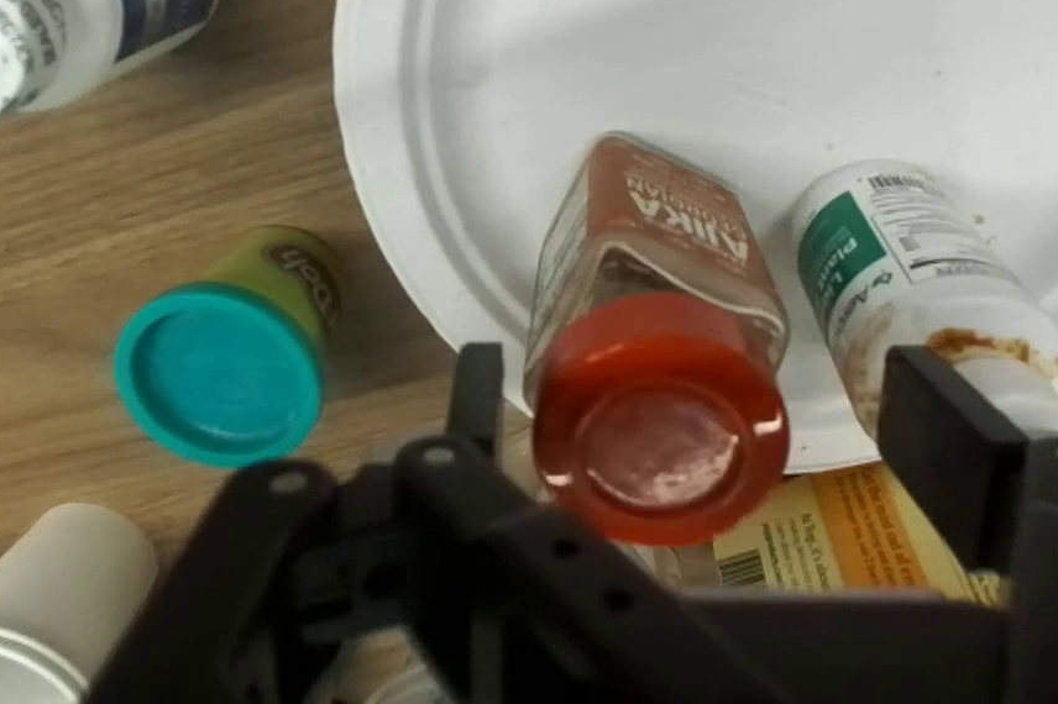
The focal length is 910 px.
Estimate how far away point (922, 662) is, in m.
0.087
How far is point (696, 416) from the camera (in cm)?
15.3
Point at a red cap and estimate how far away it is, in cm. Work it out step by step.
Pixel: (659, 434)
Endpoints: (660, 293), (660, 544)
Span in the image = 544 - 293 = 251 px
Physical span ≈ 4.5 cm
Distance from the camera = focal length × physical span / span in the image = 910 × 4.5 / 251 = 16.3 cm
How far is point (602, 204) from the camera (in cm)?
20.2
